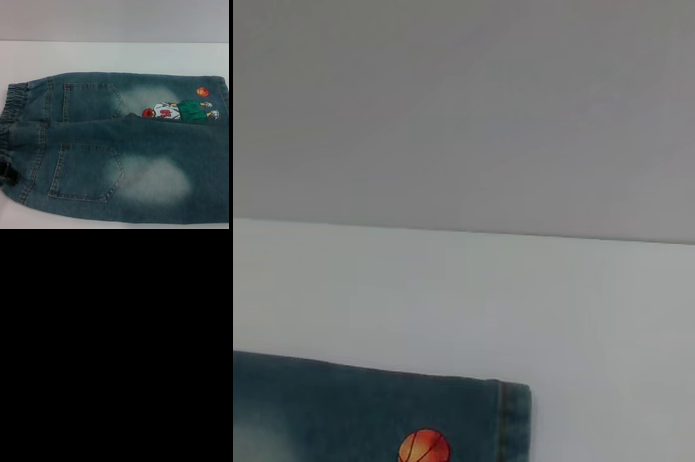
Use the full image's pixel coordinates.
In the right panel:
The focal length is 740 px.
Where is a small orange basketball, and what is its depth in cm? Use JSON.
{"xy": [426, 451], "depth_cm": 38.2}
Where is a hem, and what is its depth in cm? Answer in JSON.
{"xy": [512, 457], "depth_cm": 37.9}
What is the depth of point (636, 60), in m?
0.398
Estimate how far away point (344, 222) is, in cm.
52.9
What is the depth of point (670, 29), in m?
0.382
